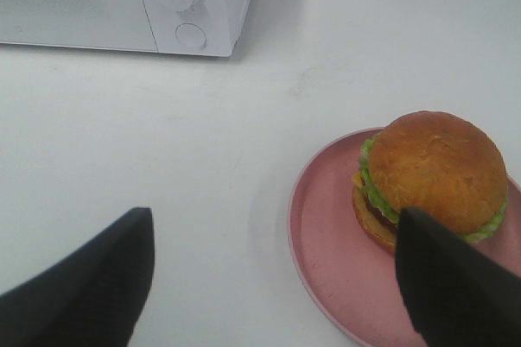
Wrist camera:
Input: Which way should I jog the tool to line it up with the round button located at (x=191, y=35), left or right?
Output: Looks like left.
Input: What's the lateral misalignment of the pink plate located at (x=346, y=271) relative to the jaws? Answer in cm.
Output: Probably 6.1 centimeters right.
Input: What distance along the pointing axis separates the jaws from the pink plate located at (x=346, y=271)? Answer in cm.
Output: Something like 18.5 centimeters.
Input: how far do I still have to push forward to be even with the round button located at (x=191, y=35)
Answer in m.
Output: Roughly 0.414 meters.
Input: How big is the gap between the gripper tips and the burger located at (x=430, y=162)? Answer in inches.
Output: About 8.2 inches straight-line.
